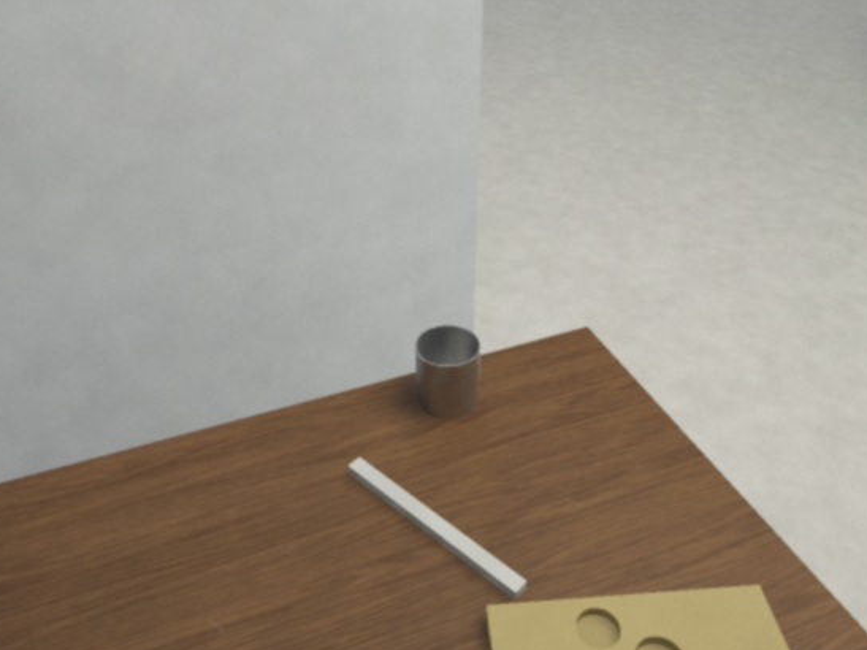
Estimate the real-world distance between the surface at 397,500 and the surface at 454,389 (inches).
5 in
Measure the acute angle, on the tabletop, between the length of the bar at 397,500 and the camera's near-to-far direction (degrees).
46°
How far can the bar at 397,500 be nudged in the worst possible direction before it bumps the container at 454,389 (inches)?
3 in
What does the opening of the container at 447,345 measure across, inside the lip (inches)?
2 in
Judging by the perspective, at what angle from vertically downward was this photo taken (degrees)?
53°
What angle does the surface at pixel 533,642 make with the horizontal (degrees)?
0°
